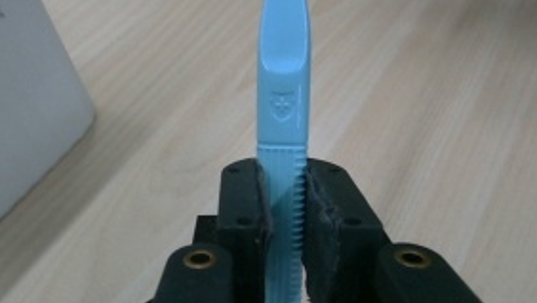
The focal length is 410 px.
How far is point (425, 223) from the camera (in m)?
0.202
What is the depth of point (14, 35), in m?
0.171
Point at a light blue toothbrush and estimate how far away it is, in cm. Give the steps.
Location: (282, 79)
Edges: (258, 163), (306, 164)
Size in the image = √((306 − 258)² + (164 − 163)²) = 48 px
Real size ≈ 1.1 cm
Distance from the camera = focal length × real size / size in the image = 410 × 1.1 / 48 = 9.4 cm
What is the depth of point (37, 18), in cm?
17.9
